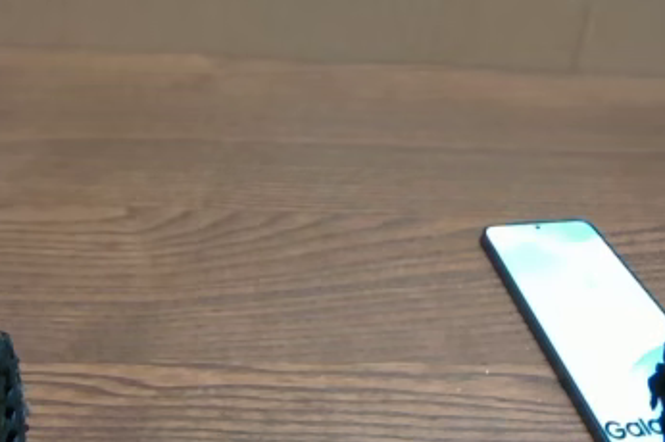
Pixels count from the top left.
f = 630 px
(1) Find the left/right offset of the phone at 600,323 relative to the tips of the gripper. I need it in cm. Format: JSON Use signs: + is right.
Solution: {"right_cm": 14.5}
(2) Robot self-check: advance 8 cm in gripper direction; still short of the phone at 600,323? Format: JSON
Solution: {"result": true}
